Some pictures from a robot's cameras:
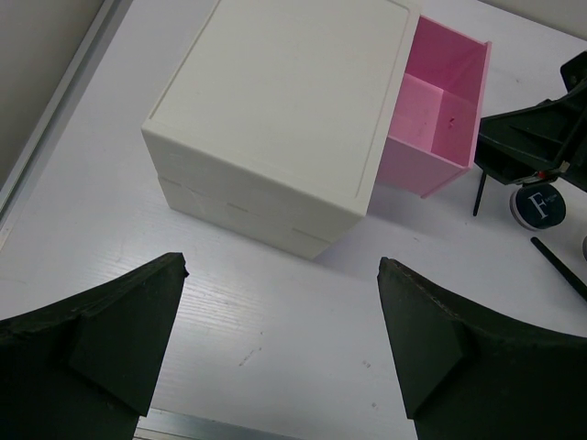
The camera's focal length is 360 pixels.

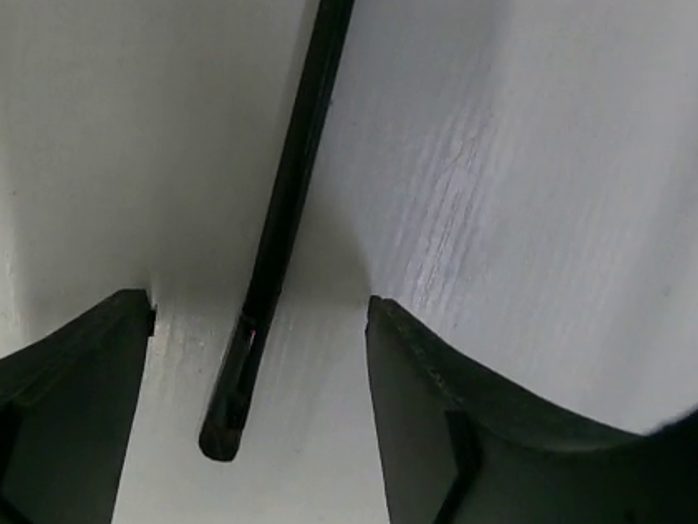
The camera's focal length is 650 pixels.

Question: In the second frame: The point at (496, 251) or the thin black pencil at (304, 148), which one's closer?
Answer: The thin black pencil at (304, 148).

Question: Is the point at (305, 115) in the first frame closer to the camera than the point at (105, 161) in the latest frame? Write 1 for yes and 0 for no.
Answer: 0

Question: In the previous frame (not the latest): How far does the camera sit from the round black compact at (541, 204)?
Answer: 46.4 centimetres.

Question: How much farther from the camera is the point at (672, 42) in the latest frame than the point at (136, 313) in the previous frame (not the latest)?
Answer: 4.2 centimetres.

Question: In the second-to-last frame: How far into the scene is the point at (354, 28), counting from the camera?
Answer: 30.8 centimetres.

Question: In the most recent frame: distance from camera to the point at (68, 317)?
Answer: 14.5 centimetres.

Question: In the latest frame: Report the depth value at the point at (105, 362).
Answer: 11.4 centimetres.

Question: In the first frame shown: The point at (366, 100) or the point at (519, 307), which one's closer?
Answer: The point at (366, 100).

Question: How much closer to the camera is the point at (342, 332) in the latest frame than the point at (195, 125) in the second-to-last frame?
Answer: 9.0 centimetres.

